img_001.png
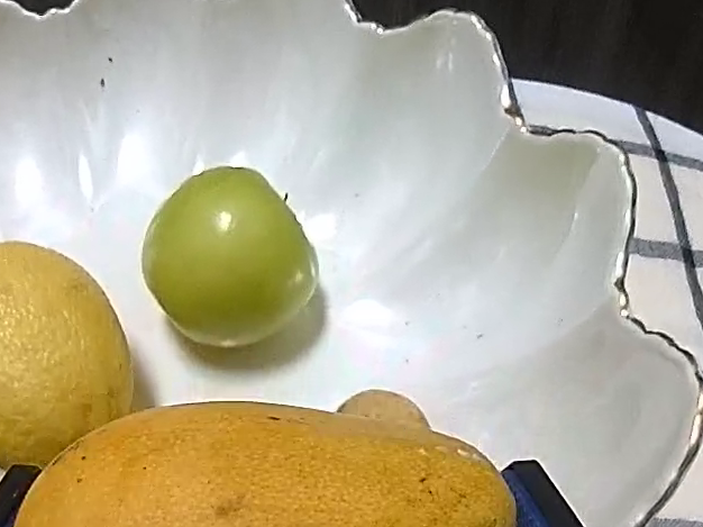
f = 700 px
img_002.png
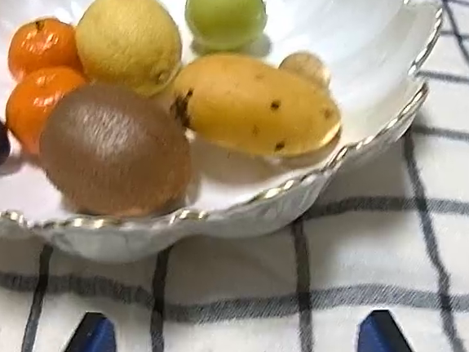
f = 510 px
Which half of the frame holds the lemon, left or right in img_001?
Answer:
left
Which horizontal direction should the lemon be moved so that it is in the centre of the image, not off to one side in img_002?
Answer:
right
